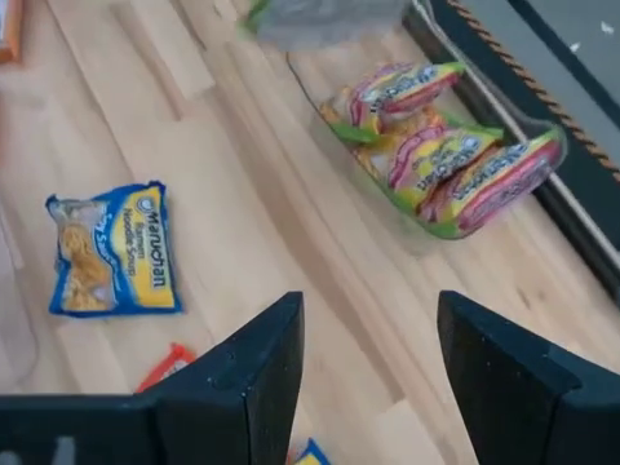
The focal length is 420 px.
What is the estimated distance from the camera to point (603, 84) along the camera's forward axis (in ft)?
5.094

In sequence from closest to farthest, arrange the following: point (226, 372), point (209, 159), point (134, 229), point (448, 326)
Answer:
point (226, 372) < point (448, 326) < point (134, 229) < point (209, 159)

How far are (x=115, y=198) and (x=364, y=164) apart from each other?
0.260 metres

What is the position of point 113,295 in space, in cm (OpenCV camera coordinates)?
(-18.9, 6.0, 41.3)

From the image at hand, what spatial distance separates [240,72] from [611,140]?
155.0cm

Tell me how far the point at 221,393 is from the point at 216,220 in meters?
0.423

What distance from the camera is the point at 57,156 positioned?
496mm

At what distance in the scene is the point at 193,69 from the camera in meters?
0.531

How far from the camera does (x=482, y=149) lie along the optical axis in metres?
0.425

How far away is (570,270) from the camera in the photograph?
1.464 feet

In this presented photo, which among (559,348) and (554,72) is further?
(554,72)

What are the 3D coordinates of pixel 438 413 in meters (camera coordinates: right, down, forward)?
(0.128, 0.180, 0.405)

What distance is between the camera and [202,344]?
42.9cm

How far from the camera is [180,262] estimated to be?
1.494ft

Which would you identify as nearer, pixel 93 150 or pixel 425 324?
pixel 425 324

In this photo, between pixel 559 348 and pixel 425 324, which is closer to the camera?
pixel 559 348

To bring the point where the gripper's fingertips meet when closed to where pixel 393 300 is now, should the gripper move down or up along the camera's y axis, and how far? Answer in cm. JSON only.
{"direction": "down", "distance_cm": 5.3}

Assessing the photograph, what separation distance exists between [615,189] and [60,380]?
1.598m

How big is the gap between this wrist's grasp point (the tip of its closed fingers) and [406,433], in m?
0.350

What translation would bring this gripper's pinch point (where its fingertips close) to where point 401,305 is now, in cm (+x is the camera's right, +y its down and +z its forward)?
(8.0, 5.8, 33.0)

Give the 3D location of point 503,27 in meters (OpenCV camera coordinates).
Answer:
(0.772, -0.818, 1.621)

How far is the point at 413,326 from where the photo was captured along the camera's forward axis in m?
0.432

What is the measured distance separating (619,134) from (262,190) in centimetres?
161.3

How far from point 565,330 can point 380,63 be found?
1.255 ft

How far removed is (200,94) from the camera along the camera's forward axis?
20.44 inches

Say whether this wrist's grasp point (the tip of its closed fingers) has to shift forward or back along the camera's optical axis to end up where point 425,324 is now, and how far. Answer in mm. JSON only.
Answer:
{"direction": "forward", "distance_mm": 323}

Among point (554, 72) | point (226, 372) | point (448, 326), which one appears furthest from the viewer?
point (554, 72)
